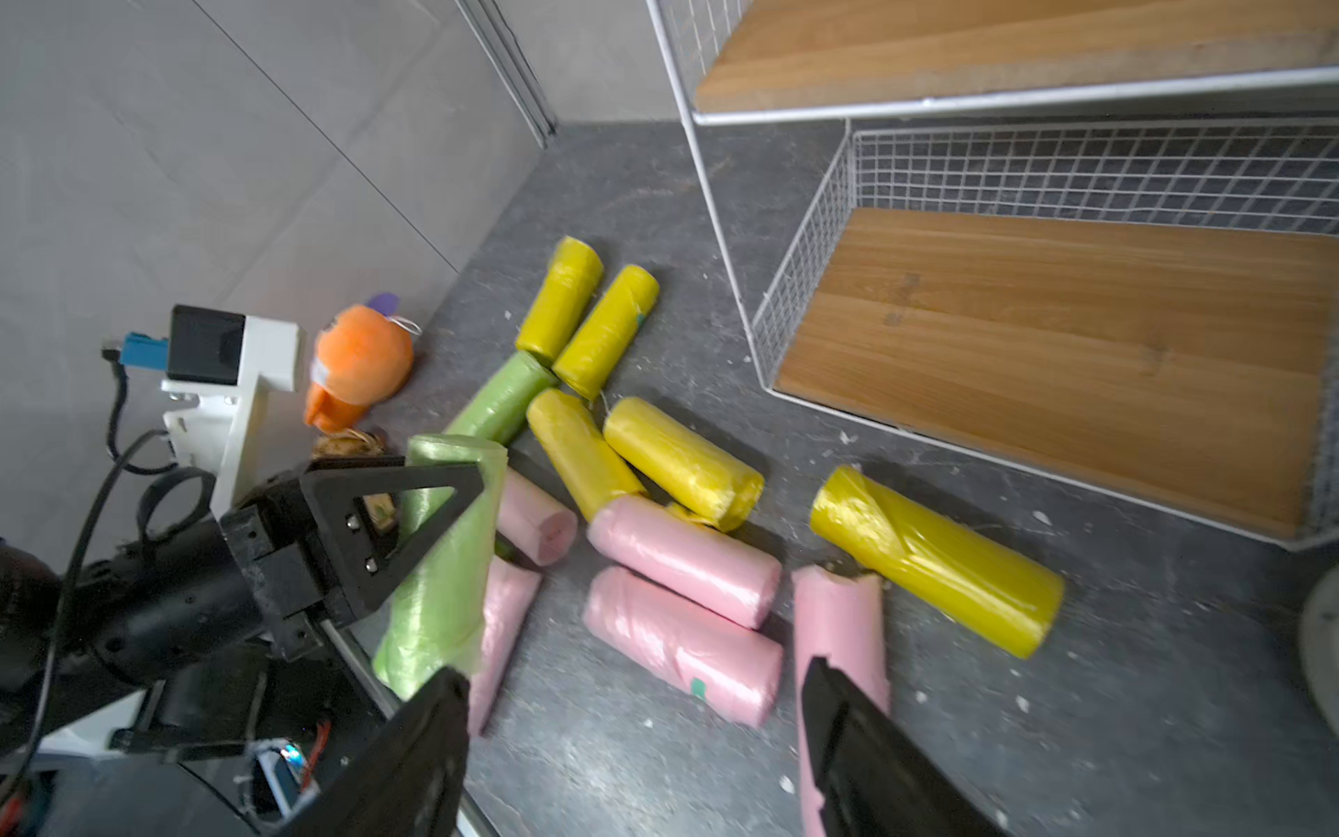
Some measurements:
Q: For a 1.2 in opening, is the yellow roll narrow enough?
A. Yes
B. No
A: B. No
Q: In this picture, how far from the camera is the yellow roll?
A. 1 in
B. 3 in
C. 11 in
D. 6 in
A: C. 11 in
